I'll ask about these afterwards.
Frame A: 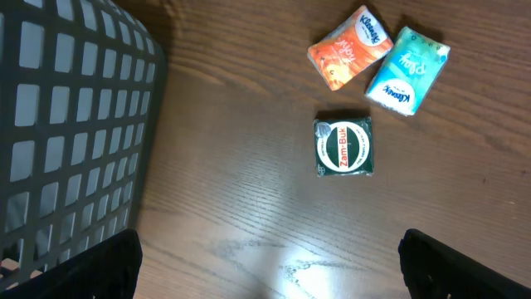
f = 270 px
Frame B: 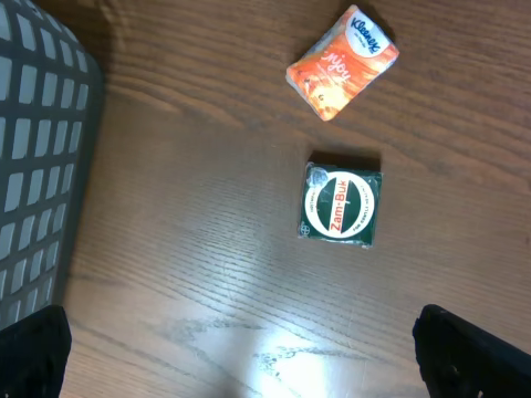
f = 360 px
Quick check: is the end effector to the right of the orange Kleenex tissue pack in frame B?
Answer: No
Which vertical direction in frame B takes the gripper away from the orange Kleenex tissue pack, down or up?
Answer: Down
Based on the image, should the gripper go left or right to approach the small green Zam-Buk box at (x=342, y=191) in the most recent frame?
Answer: Right
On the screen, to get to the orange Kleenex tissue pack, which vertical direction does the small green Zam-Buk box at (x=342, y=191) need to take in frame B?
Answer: Up
